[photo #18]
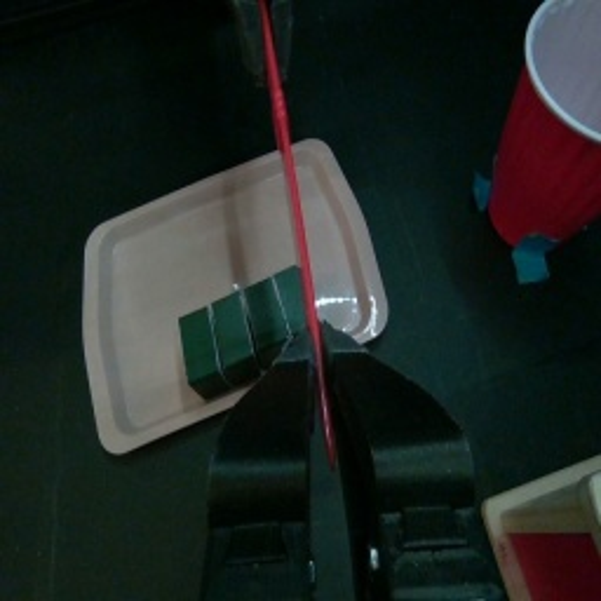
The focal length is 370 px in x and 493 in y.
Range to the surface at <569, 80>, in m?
0.26 m
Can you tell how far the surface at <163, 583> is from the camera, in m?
0.23 m
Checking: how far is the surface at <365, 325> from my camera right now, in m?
0.27 m
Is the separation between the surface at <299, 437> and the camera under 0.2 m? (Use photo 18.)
yes
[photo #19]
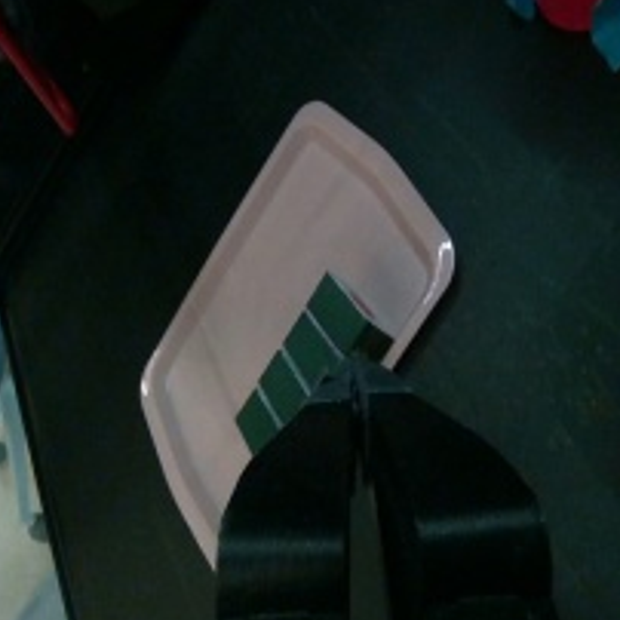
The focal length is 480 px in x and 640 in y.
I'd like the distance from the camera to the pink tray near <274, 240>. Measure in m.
0.34 m
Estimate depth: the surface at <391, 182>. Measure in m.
0.29 m
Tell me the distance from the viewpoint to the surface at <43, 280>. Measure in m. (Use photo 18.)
0.31 m
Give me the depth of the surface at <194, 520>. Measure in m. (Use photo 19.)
0.33 m
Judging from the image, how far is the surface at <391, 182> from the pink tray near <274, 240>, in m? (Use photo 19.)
0.09 m
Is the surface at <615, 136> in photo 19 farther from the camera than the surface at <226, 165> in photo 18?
no
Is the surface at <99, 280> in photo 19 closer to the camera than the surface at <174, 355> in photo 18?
no
